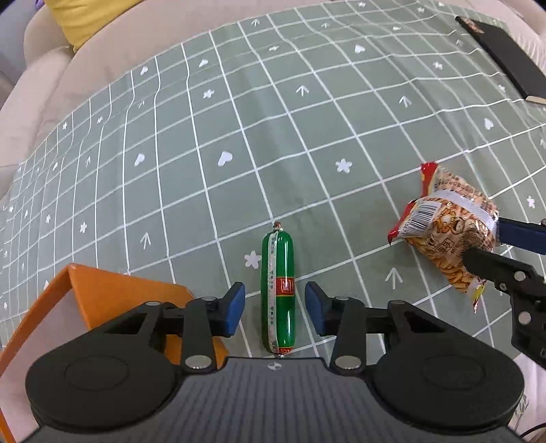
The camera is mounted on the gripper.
(1) How far away does the orange box located at column 113, row 296 sit from the point where this was shot, in cm? Format: JSON
Solution: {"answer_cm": 10.1}
(2) Tell me the distance from the viewpoint to point column 344, row 220. In cm, please. Format: JSON
Solution: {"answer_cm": 18.7}
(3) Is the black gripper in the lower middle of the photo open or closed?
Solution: The gripper is open, with a gap between its fingertips.
(4) Which is farther out, point column 116, row 176 or point column 235, row 187? Format: JSON
Solution: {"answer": "point column 116, row 176"}
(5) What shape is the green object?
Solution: It is long and thin, like a cylinder with tapered ends.
(6) Checking: how far is the green sausage located at column 278, row 290 from my camera right now, in cm? Format: JSON
Solution: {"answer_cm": 15.9}
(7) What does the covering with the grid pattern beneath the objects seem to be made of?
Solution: Quilted fabric
